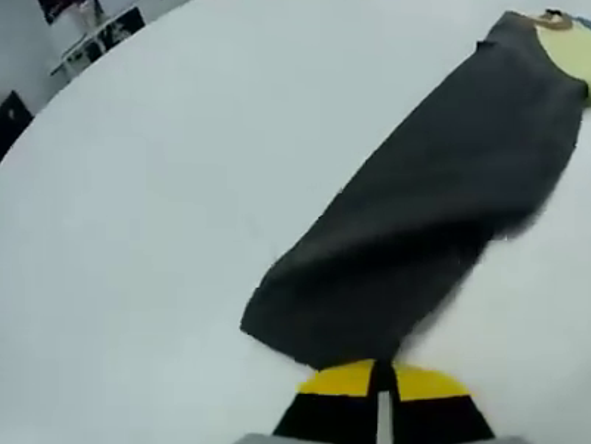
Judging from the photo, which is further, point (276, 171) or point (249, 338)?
point (276, 171)

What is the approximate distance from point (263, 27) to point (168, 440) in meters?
0.449

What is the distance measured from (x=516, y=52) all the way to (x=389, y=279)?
0.877 ft

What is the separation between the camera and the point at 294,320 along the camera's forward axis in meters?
0.145

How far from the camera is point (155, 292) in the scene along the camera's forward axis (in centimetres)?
18.4

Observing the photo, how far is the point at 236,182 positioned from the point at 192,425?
154mm

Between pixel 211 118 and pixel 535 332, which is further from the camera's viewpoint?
pixel 211 118

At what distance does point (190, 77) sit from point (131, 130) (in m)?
0.093

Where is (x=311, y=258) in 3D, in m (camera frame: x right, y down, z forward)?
(0.008, 0.018, 0.154)

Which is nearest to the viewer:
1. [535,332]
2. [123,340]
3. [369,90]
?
[535,332]

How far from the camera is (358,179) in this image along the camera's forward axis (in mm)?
184

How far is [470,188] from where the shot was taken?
0.156 m

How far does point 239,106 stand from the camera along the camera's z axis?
262 mm

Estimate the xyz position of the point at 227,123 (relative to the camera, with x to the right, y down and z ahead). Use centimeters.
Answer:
(-6.1, -8.3, 25.3)

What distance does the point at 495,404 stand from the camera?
100 millimetres

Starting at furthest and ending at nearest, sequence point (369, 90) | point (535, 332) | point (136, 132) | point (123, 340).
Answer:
point (136, 132)
point (369, 90)
point (123, 340)
point (535, 332)

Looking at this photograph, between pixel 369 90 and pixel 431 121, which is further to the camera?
pixel 369 90

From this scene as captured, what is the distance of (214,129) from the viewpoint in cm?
25.4

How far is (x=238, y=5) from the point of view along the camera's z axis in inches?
19.19

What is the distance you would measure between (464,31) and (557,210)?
24.7 centimetres

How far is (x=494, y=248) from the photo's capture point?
138 mm

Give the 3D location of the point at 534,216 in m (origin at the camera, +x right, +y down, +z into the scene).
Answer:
(0.134, -0.005, 0.139)

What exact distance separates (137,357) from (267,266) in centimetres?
10.6
